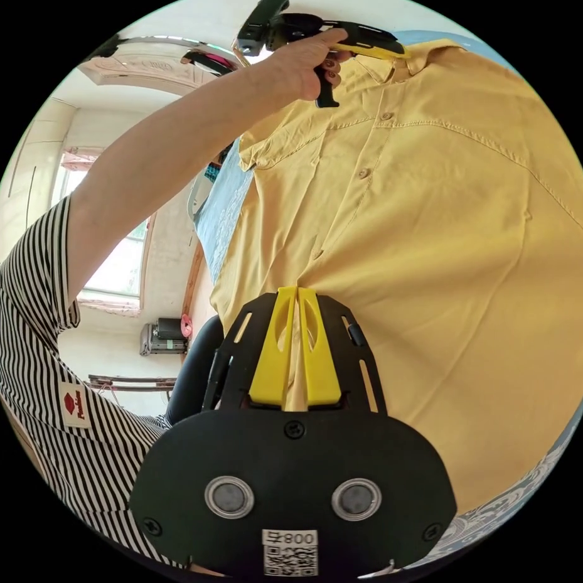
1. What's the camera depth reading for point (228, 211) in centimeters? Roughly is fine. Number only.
56
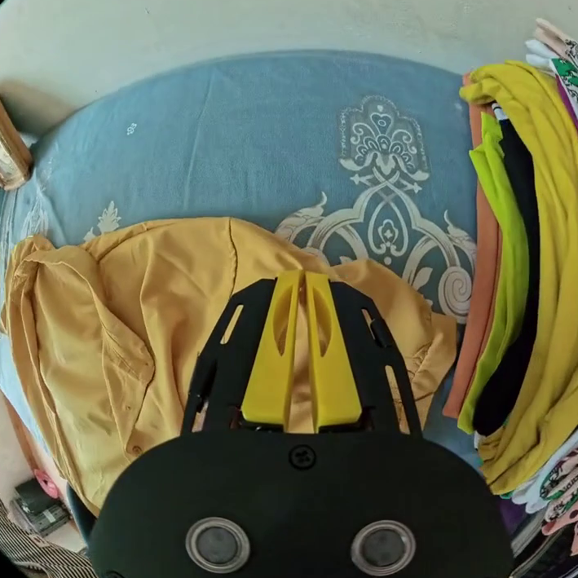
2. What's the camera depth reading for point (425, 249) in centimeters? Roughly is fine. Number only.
24
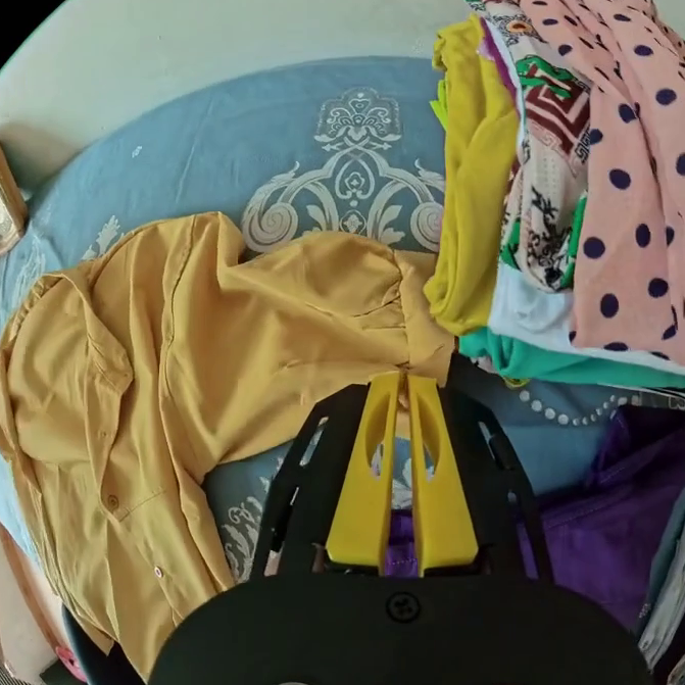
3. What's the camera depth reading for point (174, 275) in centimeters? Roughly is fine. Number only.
32
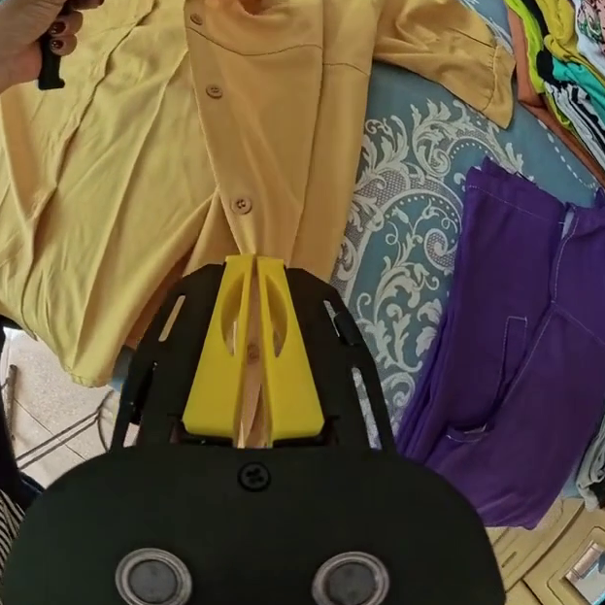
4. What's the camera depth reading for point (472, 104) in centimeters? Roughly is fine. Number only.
28
